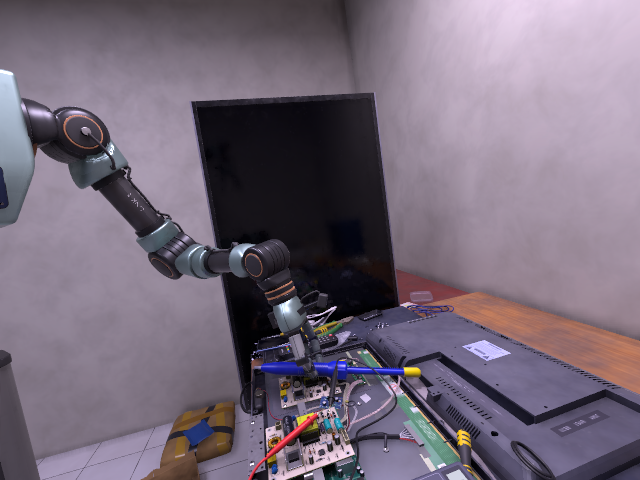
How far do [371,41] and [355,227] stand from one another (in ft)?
4.126

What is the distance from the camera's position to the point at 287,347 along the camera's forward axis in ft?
2.501

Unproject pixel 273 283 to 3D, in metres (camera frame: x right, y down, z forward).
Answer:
(-0.087, 0.082, 0.536)

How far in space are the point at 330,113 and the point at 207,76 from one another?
3.894ft

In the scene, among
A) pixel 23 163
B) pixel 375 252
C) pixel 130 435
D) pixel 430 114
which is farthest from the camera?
pixel 130 435

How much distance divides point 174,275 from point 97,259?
1.299 meters

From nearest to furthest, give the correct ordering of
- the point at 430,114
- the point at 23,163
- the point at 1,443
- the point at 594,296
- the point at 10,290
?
the point at 23,163 → the point at 1,443 → the point at 594,296 → the point at 430,114 → the point at 10,290

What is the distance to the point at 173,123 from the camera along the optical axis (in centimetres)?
167.8

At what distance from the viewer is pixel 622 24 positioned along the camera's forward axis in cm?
59.4

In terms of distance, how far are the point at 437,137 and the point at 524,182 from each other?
447 millimetres

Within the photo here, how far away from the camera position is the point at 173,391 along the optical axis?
1.771 metres

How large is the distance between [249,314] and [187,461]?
0.997 m

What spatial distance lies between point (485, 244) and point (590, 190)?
1.234 ft

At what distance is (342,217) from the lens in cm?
96.7

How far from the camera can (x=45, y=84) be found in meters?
1.525

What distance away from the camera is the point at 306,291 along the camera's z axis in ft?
3.129

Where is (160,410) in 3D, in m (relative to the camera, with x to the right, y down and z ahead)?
(-0.985, 1.053, 1.760)

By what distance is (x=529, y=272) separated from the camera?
88.9cm

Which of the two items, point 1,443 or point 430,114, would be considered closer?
point 1,443

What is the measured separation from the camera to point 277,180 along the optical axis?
2.983 feet

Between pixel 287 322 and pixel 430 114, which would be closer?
pixel 287 322

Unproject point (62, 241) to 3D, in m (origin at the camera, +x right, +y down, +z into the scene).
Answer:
(-1.434, 0.008, 1.587)

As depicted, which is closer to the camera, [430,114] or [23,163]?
[23,163]
